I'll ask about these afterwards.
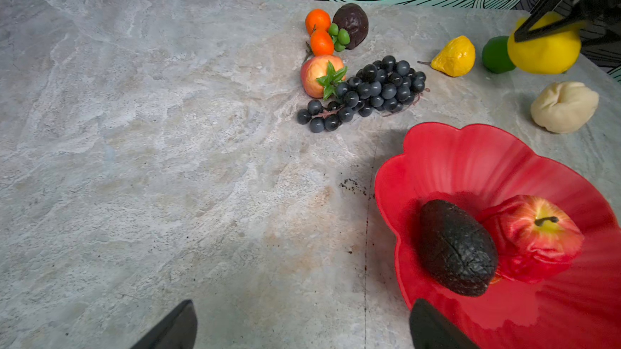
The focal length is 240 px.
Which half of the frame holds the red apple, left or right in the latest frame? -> Right.
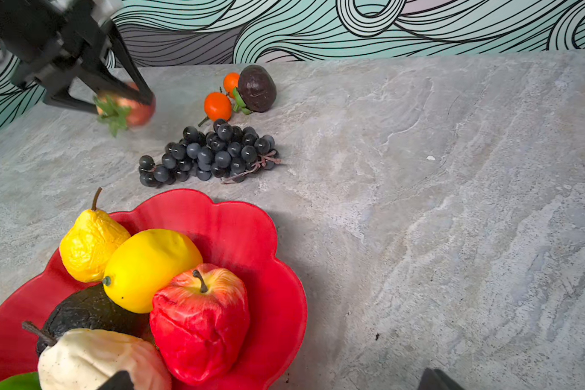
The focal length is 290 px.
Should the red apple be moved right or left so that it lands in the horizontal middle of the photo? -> Right.
